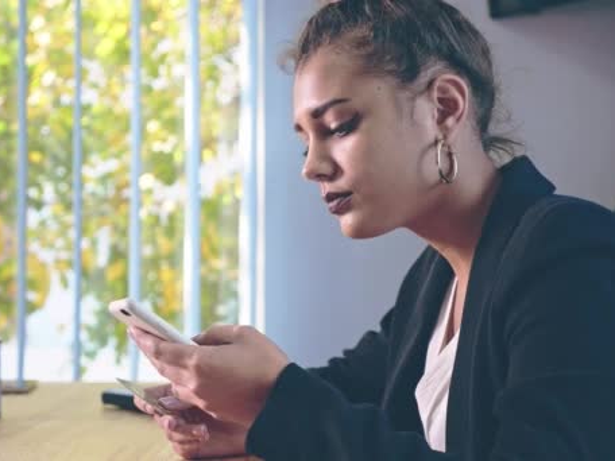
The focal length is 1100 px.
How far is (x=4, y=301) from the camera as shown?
2.51m

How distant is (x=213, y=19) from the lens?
261 centimetres

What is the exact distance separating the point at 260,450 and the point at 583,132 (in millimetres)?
1831

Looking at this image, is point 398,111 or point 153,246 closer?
point 398,111

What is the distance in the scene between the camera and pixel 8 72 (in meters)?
2.50

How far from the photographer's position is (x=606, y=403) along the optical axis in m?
0.95

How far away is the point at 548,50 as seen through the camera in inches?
103

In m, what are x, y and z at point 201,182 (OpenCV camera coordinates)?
(-0.25, -0.11, 2.61)

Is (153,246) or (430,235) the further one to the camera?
(153,246)

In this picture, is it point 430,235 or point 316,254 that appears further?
point 316,254

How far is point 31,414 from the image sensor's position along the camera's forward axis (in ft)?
5.43

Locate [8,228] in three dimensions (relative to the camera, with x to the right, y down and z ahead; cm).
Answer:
(-68, 0, 252)

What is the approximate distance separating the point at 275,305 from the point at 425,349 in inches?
48.7

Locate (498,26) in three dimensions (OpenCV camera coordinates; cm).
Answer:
(46, -49, 262)

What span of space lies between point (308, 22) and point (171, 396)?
48 centimetres

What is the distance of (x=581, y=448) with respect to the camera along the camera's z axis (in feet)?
3.05

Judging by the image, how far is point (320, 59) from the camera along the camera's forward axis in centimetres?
126

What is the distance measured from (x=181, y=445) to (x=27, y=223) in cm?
131

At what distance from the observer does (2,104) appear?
2505mm

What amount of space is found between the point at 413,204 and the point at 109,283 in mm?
1458

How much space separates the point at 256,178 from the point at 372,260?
1.13 ft
